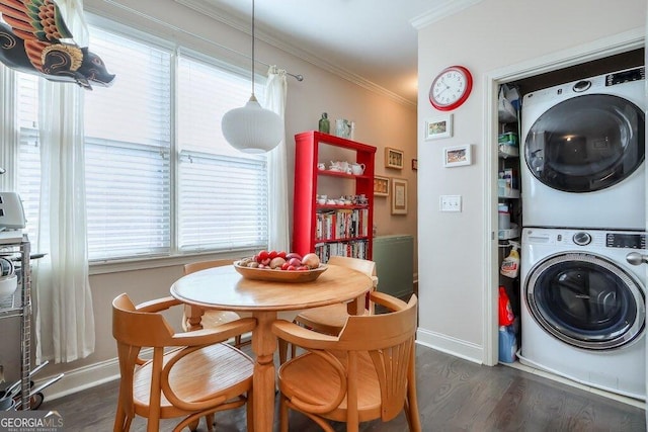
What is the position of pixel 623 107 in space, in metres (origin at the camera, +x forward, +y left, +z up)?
(1.82, -1.74, 0.63)

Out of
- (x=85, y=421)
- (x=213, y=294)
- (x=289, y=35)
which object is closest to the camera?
(x=213, y=294)

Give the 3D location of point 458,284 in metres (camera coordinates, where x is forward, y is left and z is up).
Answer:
(2.40, -1.03, -0.53)

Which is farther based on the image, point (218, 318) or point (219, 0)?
point (219, 0)

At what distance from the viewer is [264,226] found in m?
2.89

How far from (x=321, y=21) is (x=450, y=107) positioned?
1.29 meters

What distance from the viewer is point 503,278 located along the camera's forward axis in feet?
8.15

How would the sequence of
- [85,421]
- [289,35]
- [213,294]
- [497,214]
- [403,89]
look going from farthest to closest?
[403,89]
[289,35]
[497,214]
[85,421]
[213,294]

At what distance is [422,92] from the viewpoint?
2623 millimetres

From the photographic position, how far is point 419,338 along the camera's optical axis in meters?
2.63

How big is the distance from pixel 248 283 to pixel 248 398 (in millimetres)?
481

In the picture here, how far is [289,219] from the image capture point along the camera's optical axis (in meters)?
3.00

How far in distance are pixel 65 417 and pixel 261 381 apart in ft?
4.31

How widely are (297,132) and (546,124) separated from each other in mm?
2025

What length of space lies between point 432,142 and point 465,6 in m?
1.01

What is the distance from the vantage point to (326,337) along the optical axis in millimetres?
1076

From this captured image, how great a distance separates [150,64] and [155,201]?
976mm

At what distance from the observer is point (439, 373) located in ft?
6.96

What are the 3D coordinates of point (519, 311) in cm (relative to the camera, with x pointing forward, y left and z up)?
(248, -156, -76)

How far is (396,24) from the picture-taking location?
267cm

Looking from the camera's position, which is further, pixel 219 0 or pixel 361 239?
pixel 361 239

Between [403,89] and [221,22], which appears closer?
[221,22]

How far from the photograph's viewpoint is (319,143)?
310 centimetres
